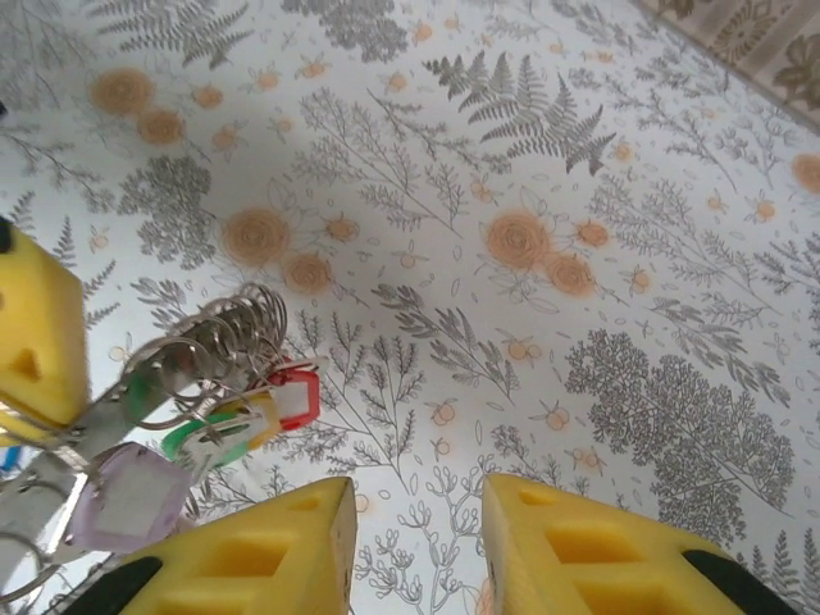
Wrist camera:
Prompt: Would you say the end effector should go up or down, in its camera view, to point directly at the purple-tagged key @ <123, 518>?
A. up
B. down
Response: B

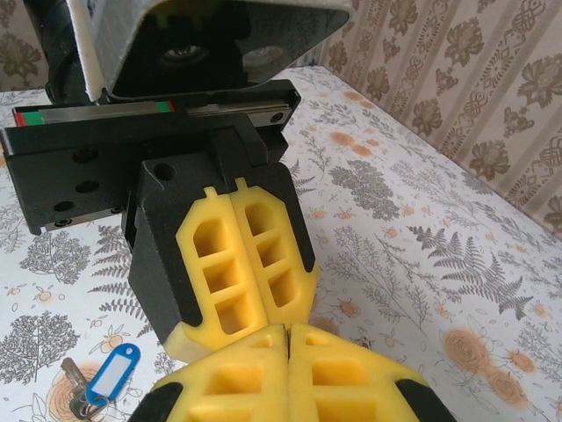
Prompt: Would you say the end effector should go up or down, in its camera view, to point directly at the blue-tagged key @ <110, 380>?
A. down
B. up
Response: A

